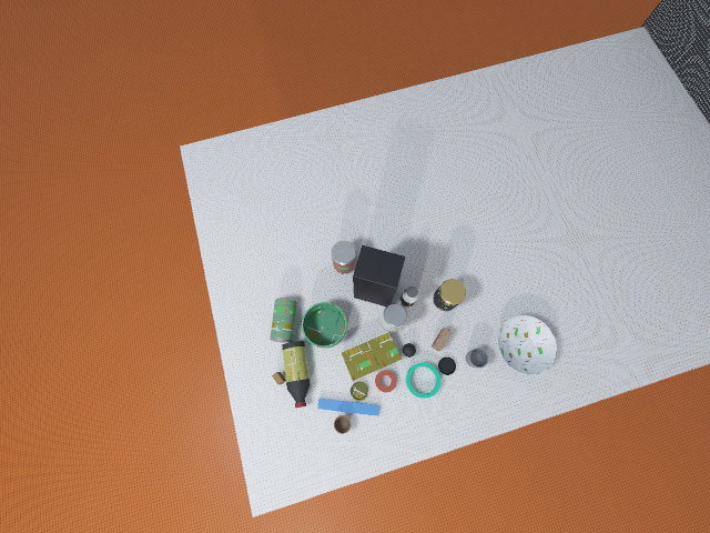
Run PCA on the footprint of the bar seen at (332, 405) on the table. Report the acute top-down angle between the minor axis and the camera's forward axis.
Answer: 6°
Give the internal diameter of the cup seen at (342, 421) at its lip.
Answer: 43 millimeters
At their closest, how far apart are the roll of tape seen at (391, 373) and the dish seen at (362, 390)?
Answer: 23 millimeters
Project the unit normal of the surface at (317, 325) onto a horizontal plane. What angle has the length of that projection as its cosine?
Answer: 90°
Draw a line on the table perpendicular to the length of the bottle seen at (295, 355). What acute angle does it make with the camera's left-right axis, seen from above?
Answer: 8°
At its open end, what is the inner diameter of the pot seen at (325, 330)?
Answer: 119 millimeters
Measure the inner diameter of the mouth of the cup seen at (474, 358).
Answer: 50 millimeters
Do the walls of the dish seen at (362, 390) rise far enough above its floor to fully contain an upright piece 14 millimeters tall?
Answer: no
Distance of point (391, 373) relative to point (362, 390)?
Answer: 95 millimeters
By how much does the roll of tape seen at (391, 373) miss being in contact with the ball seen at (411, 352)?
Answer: 59 millimeters
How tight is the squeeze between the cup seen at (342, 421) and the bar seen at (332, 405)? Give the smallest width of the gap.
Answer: 11 millimeters
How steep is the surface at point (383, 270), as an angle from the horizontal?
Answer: 0°
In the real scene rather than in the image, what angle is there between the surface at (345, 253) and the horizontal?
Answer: 0°
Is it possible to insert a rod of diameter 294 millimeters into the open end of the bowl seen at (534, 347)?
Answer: no
